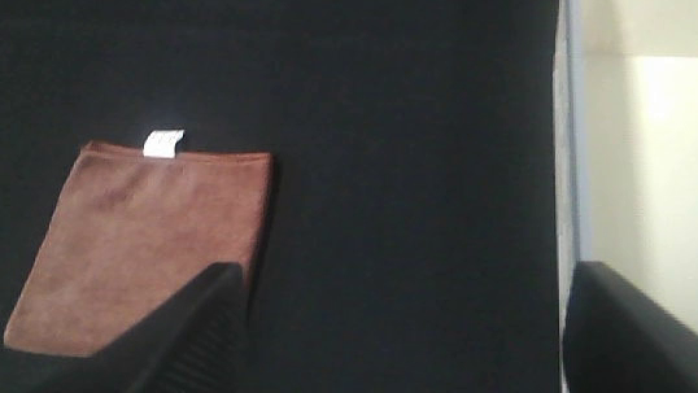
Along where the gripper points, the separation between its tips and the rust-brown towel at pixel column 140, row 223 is 0.363 metres.
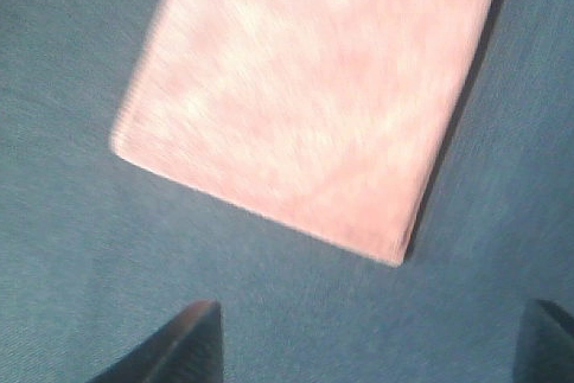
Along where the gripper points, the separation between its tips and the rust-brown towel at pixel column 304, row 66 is 0.215 metres.
